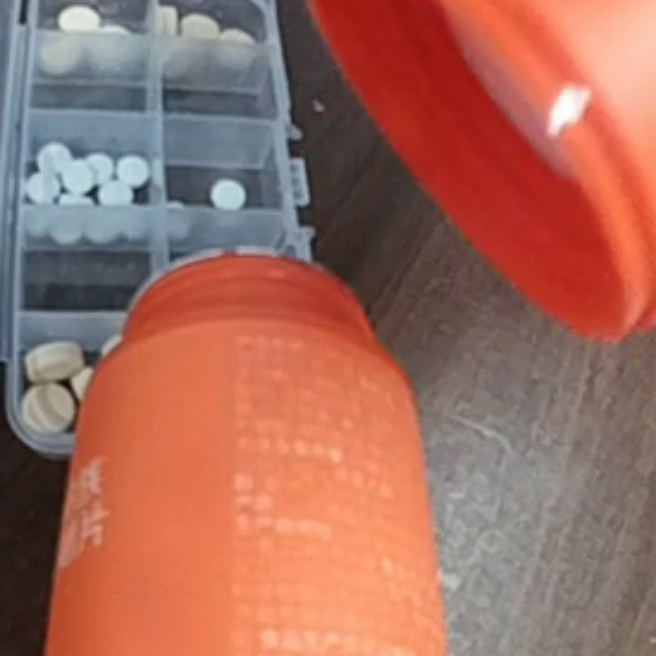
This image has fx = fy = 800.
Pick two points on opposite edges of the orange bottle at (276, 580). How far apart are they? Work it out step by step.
Physical size ≈ 4.6 cm
Opposite edges: (56, 580), (437, 580)
Size in the image = 437 - 56 = 381 px
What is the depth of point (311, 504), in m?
0.087
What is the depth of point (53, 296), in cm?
17.5
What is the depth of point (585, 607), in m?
0.179
